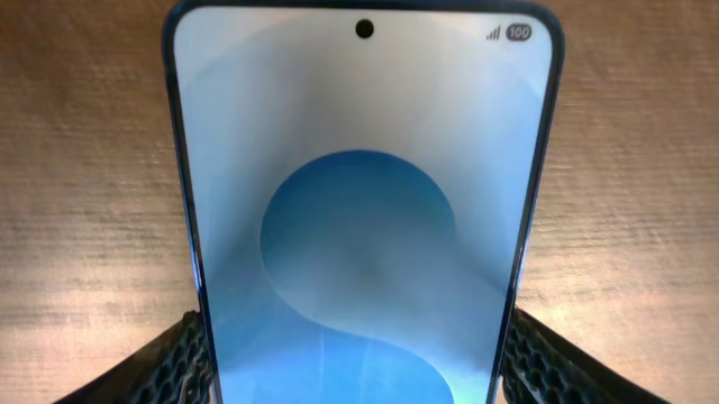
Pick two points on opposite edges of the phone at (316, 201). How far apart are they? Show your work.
Physical size ≈ 7.6 cm
Endpoints: (184, 201), (534, 201)
Size in the image = 534 - 184 = 350 px
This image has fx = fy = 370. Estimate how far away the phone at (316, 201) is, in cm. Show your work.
Distance from the camera = focal length · physical size / size in the image = 370 · 7.6 / 350 = 8.0 cm
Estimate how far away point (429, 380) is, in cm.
9.5
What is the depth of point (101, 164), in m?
0.08
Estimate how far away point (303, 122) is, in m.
0.07
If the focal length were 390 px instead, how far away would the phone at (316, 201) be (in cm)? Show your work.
Distance from the camera = focal length · physical size / size in the image = 390 · 7.6 / 350 = 8.5 cm
